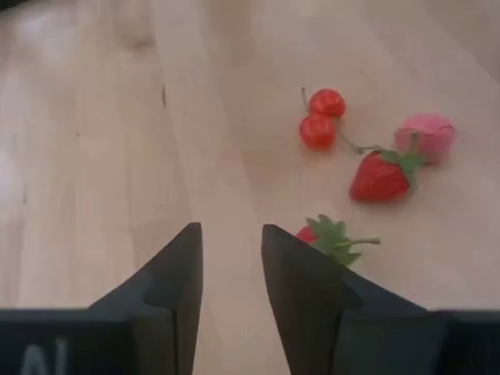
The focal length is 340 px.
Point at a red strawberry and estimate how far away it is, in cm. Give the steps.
Location: (383, 182)
Edge pixels: (383, 201), (388, 151)
Size in the image = √((388 − 383)² + (201 − 151)²) = 50 px
Real size ≈ 3.2 cm
Depth = focal length × real size / size in the image = 340 × 3.2 / 50 = 21.8 cm
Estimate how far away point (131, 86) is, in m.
0.340
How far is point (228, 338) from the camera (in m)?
0.201
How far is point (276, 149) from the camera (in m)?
0.259
